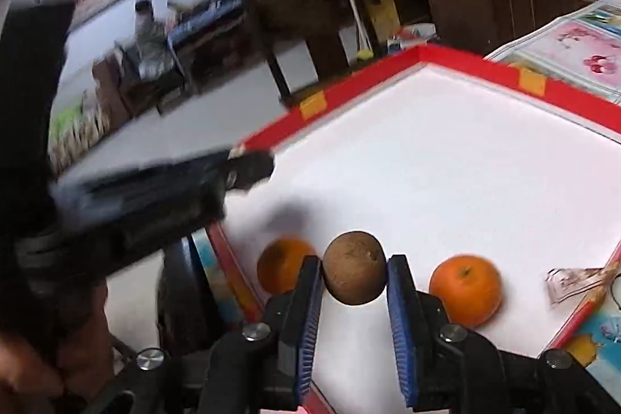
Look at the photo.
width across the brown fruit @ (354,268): 0.020 m
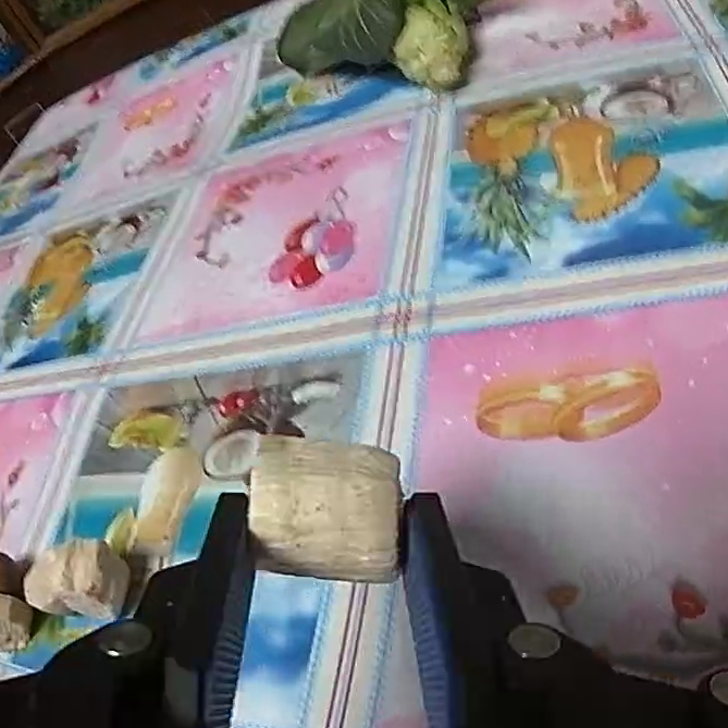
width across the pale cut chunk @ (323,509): 0.027 m
